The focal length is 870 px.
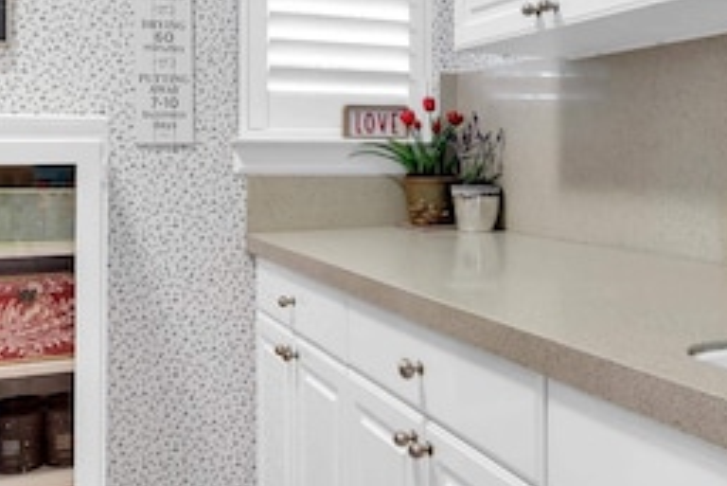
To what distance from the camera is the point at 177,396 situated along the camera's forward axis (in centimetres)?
253

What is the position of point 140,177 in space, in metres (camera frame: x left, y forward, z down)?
(0.59, 2.43, -0.19)

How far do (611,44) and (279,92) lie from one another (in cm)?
101

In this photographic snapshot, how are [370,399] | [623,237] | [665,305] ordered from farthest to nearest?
[623,237] → [370,399] → [665,305]

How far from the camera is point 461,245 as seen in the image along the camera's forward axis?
213 cm

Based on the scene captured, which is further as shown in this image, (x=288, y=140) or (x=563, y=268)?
(x=288, y=140)

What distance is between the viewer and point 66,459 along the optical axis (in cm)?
221

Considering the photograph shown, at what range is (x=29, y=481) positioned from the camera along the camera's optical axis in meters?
2.21

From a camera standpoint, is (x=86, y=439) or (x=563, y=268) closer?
(x=563, y=268)

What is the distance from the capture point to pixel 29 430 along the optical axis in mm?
2231

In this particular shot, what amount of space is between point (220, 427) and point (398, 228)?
0.74m

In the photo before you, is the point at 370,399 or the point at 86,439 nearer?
the point at 370,399

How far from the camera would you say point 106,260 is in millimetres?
2215

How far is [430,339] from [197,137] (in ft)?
4.17

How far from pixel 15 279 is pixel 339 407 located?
85 cm

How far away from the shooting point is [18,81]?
231cm

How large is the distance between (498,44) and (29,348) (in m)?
1.30

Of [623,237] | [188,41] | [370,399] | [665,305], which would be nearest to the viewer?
[665,305]

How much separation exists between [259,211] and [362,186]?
31cm

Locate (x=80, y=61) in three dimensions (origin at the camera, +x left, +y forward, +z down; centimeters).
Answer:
(73, 235, -48)

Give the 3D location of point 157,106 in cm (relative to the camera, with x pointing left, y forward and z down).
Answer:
(54, 241, -38)

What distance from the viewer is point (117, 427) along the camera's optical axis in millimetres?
2495

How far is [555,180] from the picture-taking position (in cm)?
228
